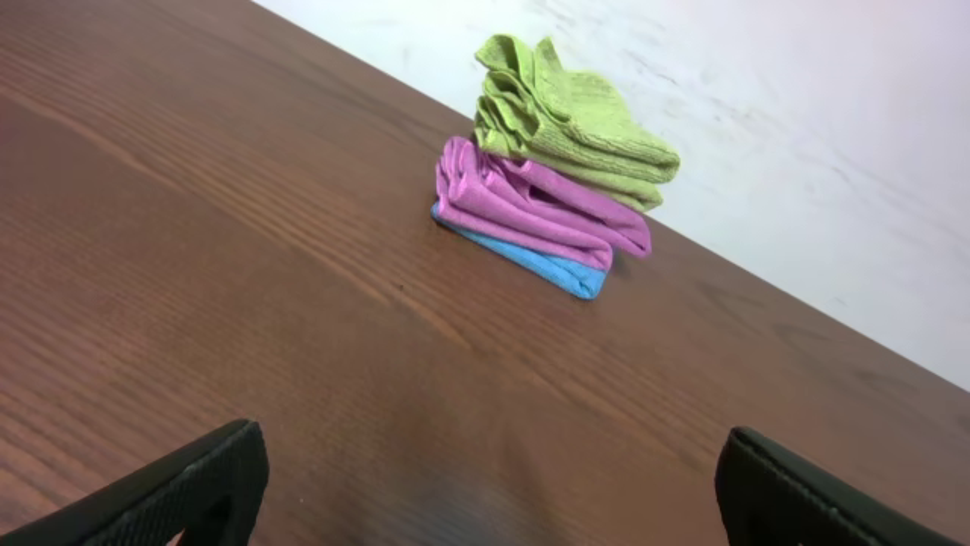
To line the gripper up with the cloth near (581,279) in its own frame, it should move 7.7 cm to the right and 11.4 cm down.
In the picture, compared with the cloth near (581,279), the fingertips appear lower.
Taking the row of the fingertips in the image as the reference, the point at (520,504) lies below it.
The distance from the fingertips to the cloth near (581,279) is 32.9 cm.
